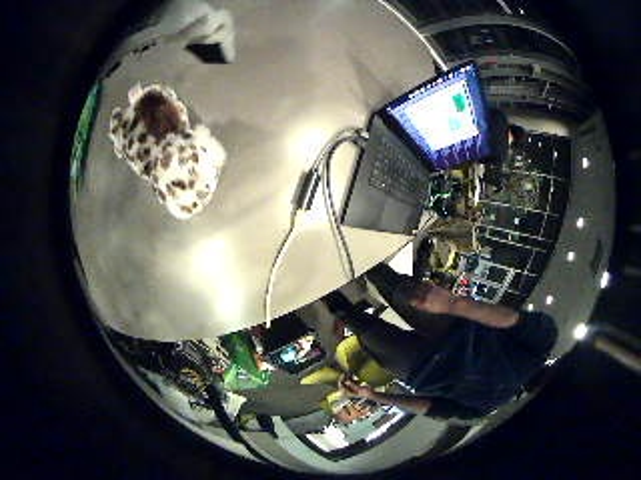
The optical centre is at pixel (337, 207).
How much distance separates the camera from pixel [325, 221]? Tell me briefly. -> Maybe 280mm.
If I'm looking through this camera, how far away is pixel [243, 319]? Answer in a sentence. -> It's roughly 197mm from the lens.
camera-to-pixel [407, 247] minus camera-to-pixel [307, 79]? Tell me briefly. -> by 1074mm
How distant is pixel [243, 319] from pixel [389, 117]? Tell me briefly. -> approx 508mm
